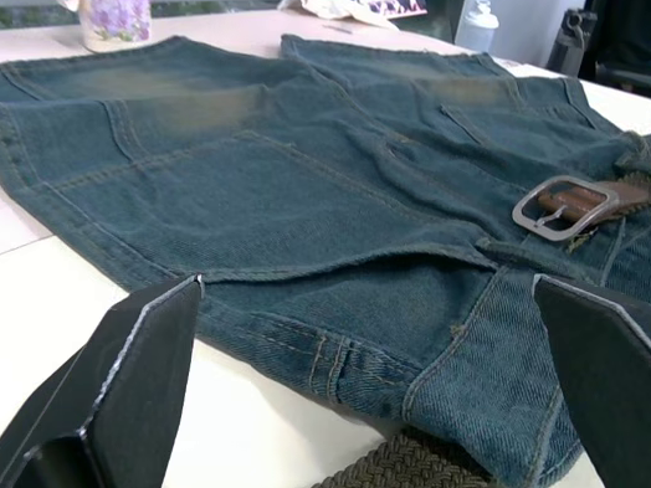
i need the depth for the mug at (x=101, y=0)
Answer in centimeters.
43.7 centimeters
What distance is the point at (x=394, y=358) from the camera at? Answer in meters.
0.175 meters
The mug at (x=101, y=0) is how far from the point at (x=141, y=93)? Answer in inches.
5.1 inches
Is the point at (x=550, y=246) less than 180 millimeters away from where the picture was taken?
No
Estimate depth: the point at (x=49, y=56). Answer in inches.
17.3 inches
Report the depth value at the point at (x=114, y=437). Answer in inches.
2.5 inches
